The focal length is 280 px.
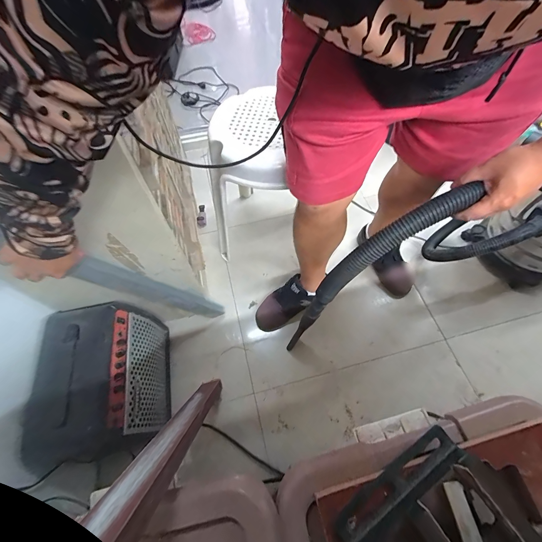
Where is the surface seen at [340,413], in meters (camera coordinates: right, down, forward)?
(0.190, 0.391, 0.764)

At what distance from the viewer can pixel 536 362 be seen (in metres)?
0.852

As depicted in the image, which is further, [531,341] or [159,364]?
[531,341]

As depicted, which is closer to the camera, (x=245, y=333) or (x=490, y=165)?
(x=490, y=165)

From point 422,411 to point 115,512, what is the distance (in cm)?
46.4

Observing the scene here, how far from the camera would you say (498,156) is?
401 millimetres

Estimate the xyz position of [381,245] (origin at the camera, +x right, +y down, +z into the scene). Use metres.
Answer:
(0.182, -0.042, 0.460)

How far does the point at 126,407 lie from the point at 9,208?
466mm

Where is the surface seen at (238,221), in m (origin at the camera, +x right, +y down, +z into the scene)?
(-0.126, -0.190, 1.075)

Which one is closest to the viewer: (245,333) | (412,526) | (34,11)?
(34,11)

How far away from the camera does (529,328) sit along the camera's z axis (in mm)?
900

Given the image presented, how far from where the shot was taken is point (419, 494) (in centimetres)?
32.9

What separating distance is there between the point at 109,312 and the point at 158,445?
375 mm

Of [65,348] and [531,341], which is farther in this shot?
[531,341]

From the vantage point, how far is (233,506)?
35.2cm

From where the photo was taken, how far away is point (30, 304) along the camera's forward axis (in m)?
0.660

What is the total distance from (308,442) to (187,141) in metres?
1.246

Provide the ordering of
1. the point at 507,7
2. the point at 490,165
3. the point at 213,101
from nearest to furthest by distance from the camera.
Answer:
the point at 507,7
the point at 490,165
the point at 213,101

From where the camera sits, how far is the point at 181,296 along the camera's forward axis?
0.732m

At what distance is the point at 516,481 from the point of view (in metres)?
0.351

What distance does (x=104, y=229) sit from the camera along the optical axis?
49.9 cm

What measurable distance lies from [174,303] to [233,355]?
0.248 metres

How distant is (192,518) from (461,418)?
395mm
